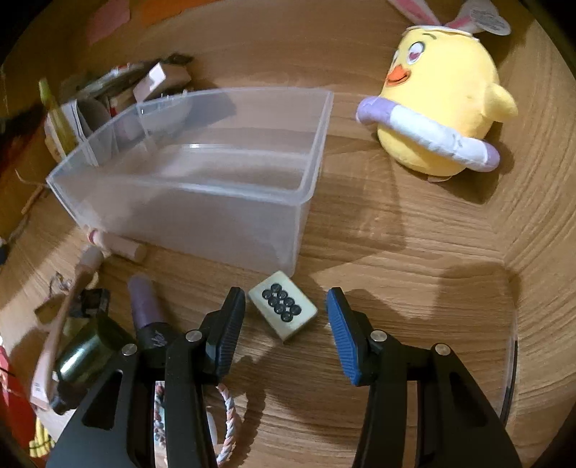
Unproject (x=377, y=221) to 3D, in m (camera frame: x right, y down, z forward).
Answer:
(0.076, -0.015, 0.170)

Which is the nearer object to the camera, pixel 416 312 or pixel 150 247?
pixel 416 312

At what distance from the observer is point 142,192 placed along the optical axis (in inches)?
4.01

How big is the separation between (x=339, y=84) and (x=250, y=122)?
158 millimetres

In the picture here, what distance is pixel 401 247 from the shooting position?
6.04 inches

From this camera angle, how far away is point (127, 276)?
0.14 metres

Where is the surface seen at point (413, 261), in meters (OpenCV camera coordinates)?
(0.096, 0.017, 0.145)

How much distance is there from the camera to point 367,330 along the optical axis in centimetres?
8.1

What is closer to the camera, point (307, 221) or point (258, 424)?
point (258, 424)

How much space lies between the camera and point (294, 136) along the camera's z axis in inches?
8.62

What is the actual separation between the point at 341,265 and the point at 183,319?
11.0cm

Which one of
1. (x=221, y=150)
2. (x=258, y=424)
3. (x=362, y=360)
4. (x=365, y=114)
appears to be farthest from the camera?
(x=221, y=150)

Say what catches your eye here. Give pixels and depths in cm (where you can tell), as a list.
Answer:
- clear plastic bin (202, 187)
- yellow plush chick (443, 104): 12.0 cm
- small rectangular mahjong tile (283, 310): 11.1 cm
- wooden desk (414, 288): 13.2 cm

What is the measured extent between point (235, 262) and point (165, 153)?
0.707ft

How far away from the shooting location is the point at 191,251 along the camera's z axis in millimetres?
149

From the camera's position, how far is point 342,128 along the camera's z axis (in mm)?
276

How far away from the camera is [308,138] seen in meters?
0.22
